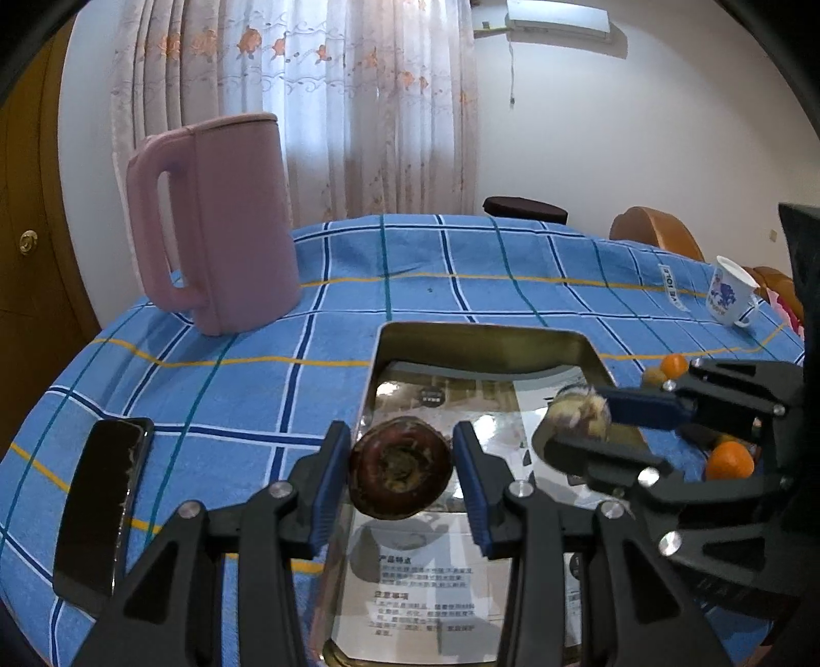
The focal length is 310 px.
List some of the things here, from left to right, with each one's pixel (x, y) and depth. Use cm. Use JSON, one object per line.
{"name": "pink plastic pitcher", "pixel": [238, 257], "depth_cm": 25.6}
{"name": "rectangular metal tray", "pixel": [471, 348], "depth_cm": 21.8}
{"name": "dark round stool", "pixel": [506, 207], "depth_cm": 182.4}

